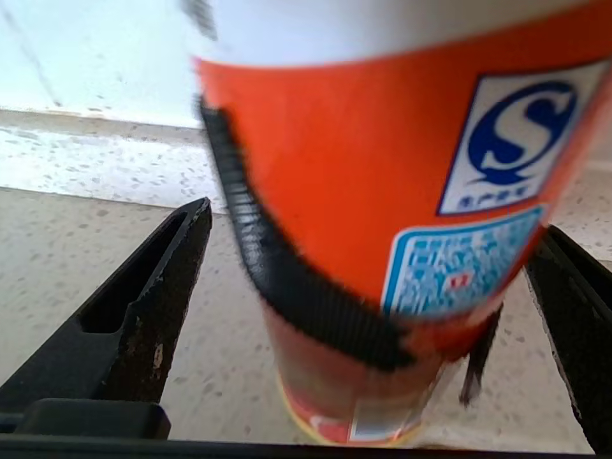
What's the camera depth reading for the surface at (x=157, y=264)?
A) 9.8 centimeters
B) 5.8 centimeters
A
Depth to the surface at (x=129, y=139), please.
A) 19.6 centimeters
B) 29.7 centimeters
A
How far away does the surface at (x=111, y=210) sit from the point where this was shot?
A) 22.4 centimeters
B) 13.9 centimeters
A
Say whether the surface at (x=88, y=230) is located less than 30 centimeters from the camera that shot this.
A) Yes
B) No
A
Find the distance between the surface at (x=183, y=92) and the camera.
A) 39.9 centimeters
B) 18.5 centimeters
B
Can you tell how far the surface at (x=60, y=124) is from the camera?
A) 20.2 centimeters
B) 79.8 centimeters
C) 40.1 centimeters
A
